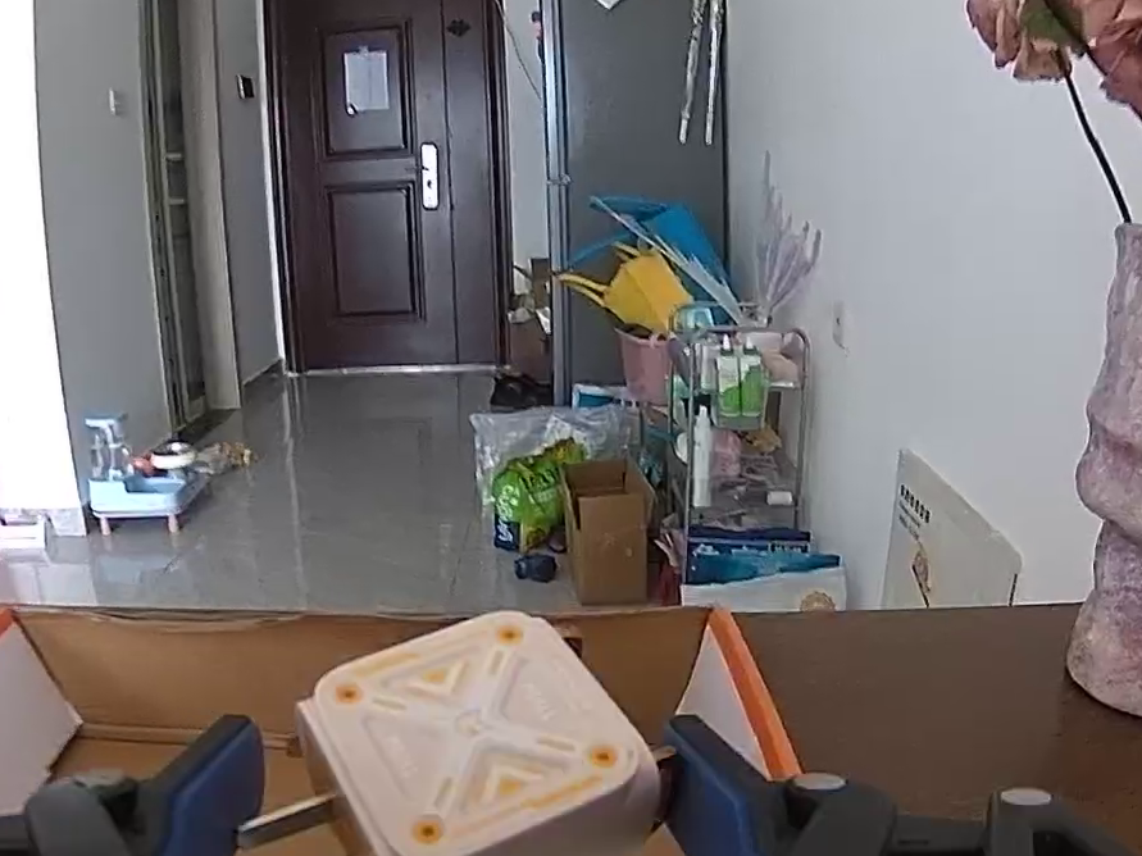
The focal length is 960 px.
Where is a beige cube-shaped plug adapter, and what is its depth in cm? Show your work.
Location: (483, 768)
Endpoints: (347, 843), (627, 719)
Apparent size = √((627 − 347)² + (843 − 719)²) = 306 px
Actual size ≈ 4.0 cm
Depth = focal length × actual size / apparent size = 960 × 4.0 / 306 = 12.5 cm
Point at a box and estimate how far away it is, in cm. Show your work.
Location: (604, 495)
Endpoints: (565, 531), (646, 531)
Apparent size = 646 − 565 = 81 px
Actual size ≈ 19.0 cm
Depth = focal length × actual size / apparent size = 960 × 19.0 / 81 = 225.2 cm
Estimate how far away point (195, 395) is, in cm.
384.5
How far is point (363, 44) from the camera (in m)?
4.25
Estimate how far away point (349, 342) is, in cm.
477.3
